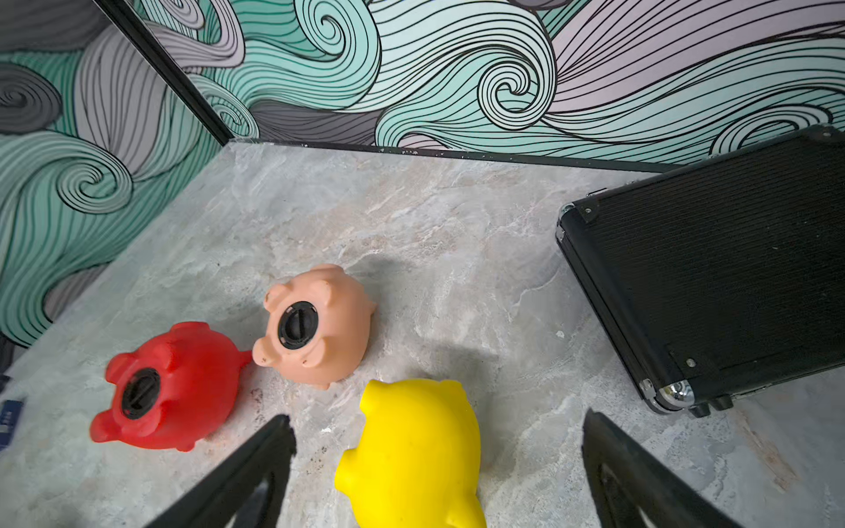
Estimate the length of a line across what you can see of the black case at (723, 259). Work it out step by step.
True size: about 21.8 cm
Edge pixels: (694, 164), (762, 388)
Apparent size = sqrt((762 - 694)^2 + (388 - 164)^2) = 234 px
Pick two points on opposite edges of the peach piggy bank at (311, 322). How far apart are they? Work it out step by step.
True size: about 10.3 cm
Edge pixels: (269, 312), (368, 337)
Apparent size = sqrt((368 - 269)^2 + (337 - 312)^2) = 102 px
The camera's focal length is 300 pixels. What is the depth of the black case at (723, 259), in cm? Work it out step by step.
Depth = focal length * true size / apparent size = 300 * 21.8 / 234 = 27.9 cm
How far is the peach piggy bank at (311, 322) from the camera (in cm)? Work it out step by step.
Depth = focal length * true size / apparent size = 300 * 10.3 / 102 = 30.3 cm
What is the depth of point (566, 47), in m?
0.381
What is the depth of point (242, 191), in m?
0.583
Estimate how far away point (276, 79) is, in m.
0.580
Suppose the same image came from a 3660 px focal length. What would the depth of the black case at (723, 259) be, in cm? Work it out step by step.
Depth = focal length * true size / apparent size = 3660 * 21.8 / 234 = 341.0 cm
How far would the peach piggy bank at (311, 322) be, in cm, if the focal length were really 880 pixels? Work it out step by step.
Depth = focal length * true size / apparent size = 880 * 10.3 / 102 = 88.9 cm
